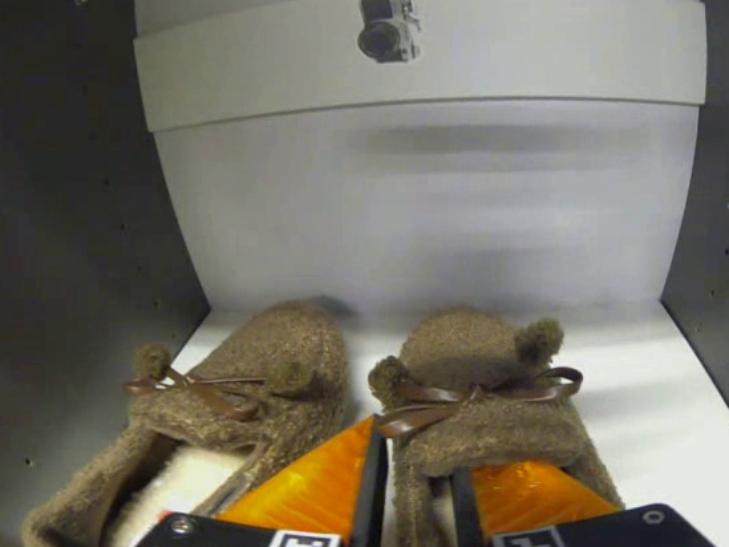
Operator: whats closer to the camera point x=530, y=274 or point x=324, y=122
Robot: point x=324, y=122
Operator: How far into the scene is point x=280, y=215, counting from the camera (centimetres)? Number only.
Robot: 27.0
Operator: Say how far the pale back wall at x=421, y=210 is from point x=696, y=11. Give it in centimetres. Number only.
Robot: 22.0
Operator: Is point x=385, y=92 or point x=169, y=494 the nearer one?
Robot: point x=169, y=494
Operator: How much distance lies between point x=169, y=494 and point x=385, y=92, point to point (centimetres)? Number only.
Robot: 23.7
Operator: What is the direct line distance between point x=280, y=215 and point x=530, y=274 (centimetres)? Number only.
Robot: 16.5
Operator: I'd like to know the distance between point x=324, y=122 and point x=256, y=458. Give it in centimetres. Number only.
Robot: 19.5
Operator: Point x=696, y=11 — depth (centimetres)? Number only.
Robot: 14.3
